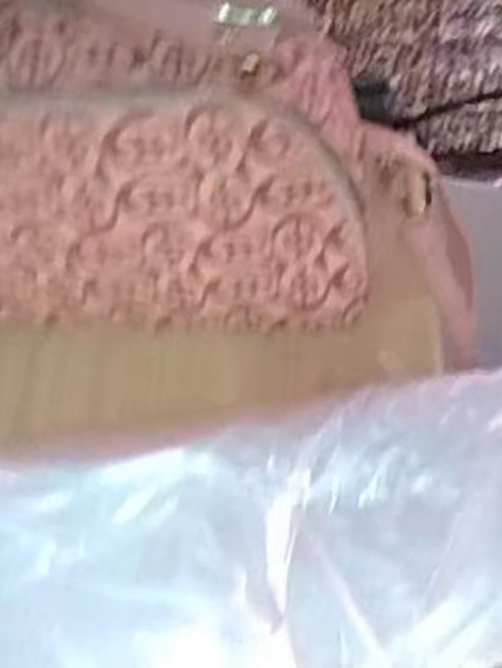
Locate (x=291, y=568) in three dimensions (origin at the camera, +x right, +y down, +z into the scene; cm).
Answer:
(1.6, 9.3, 37.9)

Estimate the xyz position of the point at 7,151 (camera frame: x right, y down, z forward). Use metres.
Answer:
(-0.097, -0.073, 0.394)

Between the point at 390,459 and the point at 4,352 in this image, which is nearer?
the point at 390,459

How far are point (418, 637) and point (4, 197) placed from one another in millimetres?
248

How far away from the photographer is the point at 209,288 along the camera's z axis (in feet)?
1.49

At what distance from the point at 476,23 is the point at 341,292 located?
21.5cm

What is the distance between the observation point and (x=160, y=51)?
398 mm

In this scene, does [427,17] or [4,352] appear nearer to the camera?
[4,352]

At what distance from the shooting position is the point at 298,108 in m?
0.39

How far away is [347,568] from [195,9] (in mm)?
236

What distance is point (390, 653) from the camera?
1.180 feet

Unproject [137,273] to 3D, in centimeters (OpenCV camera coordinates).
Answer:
(-5.2, -2.8, 44.9)

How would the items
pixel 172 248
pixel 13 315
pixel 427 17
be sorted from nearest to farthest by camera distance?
pixel 172 248
pixel 13 315
pixel 427 17

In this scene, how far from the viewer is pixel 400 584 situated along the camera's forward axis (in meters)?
0.37

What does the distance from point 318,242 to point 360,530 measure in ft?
0.42

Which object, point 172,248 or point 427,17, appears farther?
point 427,17

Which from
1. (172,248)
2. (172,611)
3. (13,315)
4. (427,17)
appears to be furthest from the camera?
(427,17)

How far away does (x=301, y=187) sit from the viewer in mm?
402

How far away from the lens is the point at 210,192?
0.40 m

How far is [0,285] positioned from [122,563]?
166mm

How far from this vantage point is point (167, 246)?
0.43 metres

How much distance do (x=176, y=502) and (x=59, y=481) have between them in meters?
0.05

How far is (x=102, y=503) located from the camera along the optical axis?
398mm
